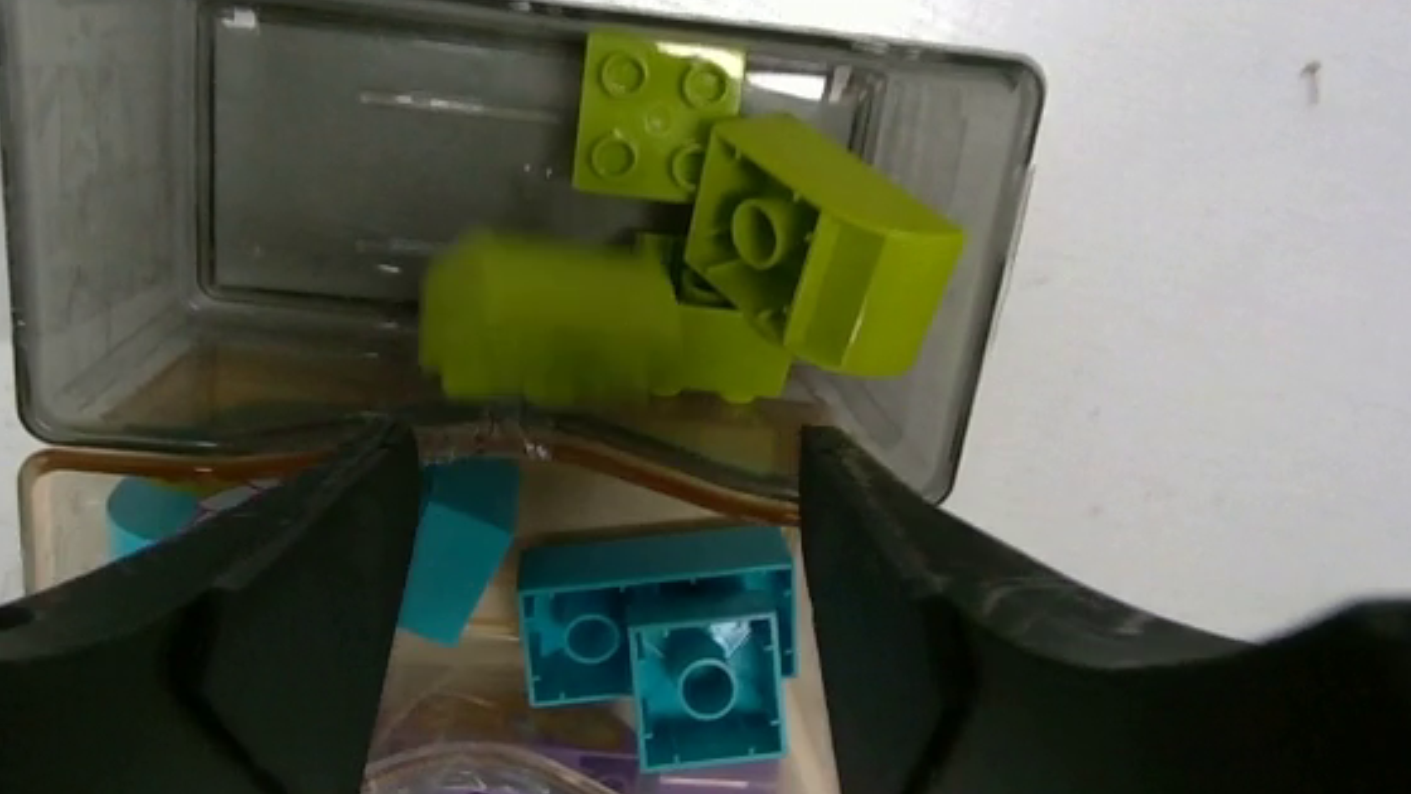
- Could you tell me whether the small lime green lego at (807,238) would fit into a gap 2 centimetres wide?
- nope
- What is the distance between the camera and the small lime green lego at (807,238)? No need to be exact. Write numbers in words.
- eighteen centimetres
- What's the physical length of the small lime green lego at (807,238)? No need to be exact. Write numbers in words.
- five centimetres
